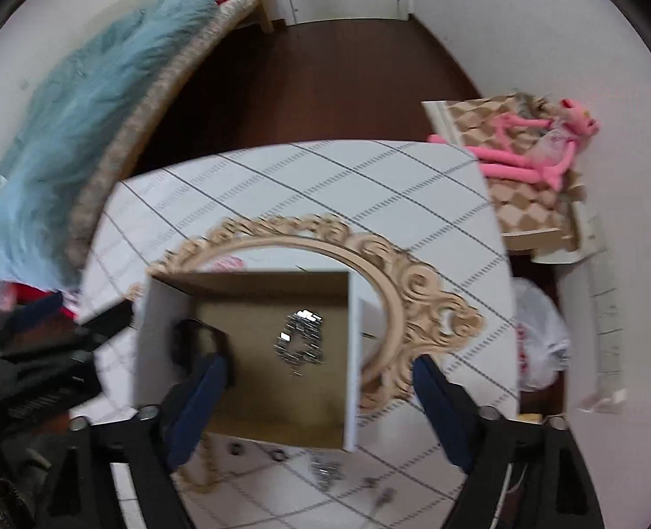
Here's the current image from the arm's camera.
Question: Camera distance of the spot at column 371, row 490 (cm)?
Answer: 17.8

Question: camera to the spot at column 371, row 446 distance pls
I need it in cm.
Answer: 19.6

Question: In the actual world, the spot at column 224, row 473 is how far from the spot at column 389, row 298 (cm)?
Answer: 23.9

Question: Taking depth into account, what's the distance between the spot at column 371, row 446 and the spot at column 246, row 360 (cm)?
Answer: 13.9

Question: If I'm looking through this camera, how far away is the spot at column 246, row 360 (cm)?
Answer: 23.3

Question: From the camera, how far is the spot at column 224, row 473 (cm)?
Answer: 19.4

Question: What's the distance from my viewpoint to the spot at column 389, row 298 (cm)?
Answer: 24.3

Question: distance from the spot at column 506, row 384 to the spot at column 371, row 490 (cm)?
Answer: 16.0

